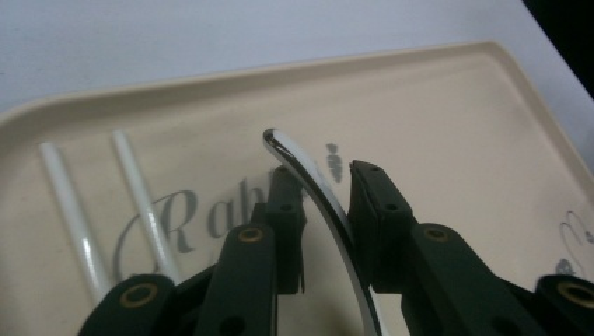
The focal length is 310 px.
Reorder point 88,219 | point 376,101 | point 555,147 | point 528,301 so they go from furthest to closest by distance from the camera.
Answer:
point 555,147 > point 376,101 > point 88,219 > point 528,301

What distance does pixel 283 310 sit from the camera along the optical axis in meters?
0.110

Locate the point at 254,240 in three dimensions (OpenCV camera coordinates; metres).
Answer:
(-0.010, 0.016, 0.068)

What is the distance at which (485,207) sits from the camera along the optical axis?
0.197m

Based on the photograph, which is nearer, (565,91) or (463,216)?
(463,216)

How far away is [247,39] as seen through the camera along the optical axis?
15.4cm

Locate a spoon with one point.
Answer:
[320,203]

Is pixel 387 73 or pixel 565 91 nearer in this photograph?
pixel 387 73

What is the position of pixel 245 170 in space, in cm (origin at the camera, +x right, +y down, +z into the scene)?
(-2.1, 0.1, 12.2)

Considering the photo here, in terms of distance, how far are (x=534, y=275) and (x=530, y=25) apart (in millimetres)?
365

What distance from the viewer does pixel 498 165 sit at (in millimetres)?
224

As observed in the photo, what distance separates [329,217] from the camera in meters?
0.090

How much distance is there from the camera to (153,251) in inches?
3.78

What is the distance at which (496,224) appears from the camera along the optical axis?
0.196 m

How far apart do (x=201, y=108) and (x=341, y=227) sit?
0.073m

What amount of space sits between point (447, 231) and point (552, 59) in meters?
0.468

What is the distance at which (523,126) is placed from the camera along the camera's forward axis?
0.886ft
